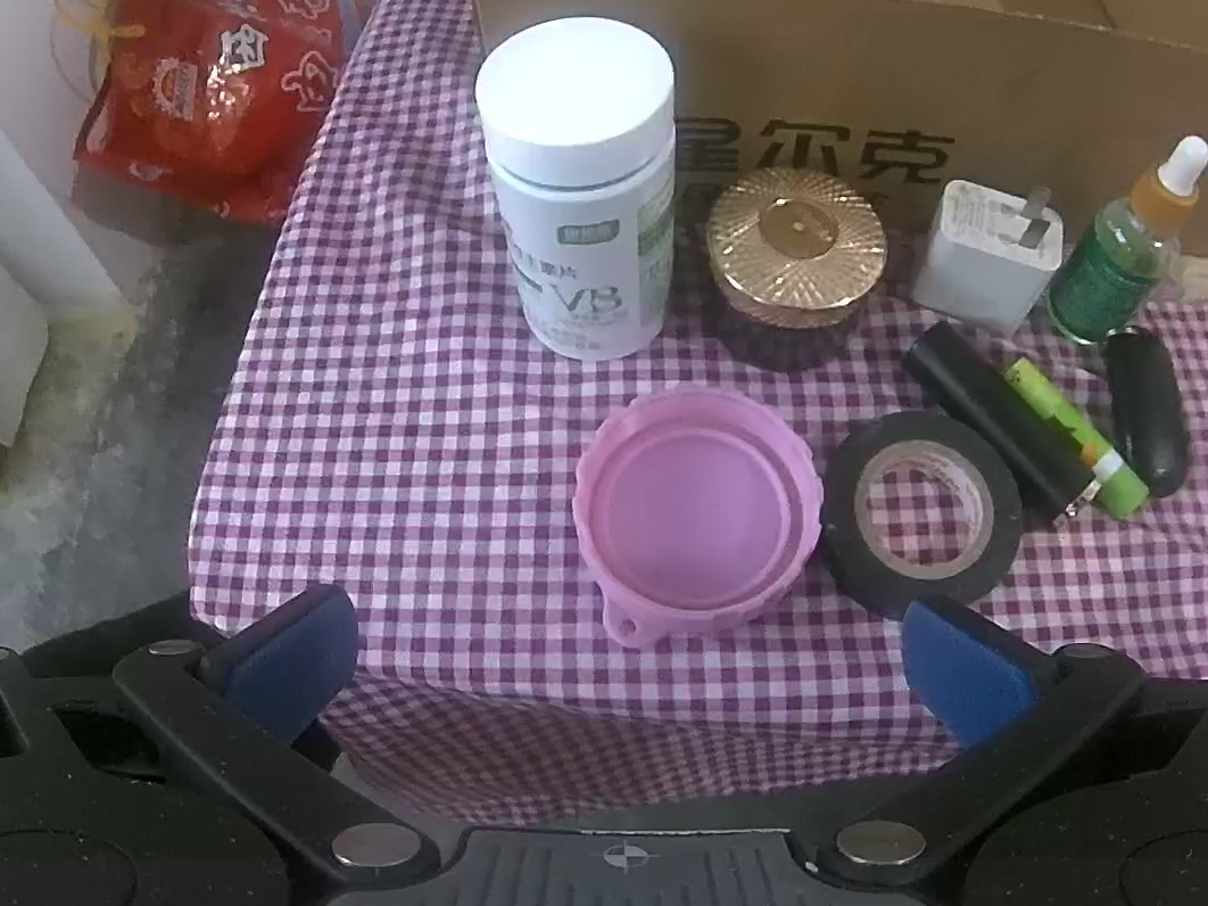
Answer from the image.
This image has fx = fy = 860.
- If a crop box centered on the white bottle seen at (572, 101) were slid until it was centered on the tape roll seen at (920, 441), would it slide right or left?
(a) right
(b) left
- (a) right
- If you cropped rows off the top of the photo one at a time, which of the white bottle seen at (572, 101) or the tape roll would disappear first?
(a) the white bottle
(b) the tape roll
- (a) the white bottle
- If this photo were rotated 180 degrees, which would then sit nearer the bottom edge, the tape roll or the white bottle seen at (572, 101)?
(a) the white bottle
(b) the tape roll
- (a) the white bottle
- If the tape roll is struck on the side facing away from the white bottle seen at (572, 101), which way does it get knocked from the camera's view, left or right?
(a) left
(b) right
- (a) left
